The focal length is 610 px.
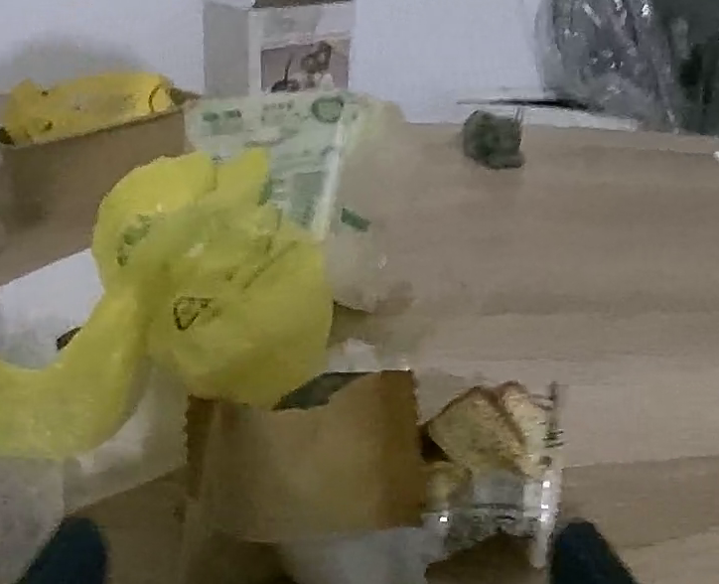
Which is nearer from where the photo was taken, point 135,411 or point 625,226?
point 135,411

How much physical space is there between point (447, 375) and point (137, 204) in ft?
0.449

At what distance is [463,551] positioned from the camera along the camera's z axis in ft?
0.537

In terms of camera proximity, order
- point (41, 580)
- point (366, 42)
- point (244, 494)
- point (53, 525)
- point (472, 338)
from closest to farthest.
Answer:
point (41, 580), point (244, 494), point (53, 525), point (472, 338), point (366, 42)

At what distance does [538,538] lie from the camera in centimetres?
15.3

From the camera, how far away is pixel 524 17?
78.2 cm

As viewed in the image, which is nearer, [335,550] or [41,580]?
[41,580]

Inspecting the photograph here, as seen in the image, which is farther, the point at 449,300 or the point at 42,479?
the point at 449,300

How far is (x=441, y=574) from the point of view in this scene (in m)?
0.157

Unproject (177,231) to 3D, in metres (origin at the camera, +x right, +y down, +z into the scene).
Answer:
(-0.060, -0.021, 0.193)

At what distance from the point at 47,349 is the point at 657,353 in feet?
0.869

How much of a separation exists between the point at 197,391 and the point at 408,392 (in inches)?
2.10

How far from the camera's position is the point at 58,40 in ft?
2.073

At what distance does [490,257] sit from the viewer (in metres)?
0.324

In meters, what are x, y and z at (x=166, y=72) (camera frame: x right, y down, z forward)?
(-0.236, -0.280, 0.697)

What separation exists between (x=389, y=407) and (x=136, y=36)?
678mm

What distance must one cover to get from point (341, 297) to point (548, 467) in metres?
0.136

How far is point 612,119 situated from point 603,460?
2.336 feet

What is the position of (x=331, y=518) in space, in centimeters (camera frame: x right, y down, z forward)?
(-0.6, 5.2, 13.1)

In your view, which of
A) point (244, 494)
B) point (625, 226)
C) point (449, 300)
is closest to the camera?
point (244, 494)

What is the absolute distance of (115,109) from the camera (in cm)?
42.9

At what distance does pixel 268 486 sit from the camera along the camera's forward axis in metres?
0.127

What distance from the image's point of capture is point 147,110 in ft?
1.453
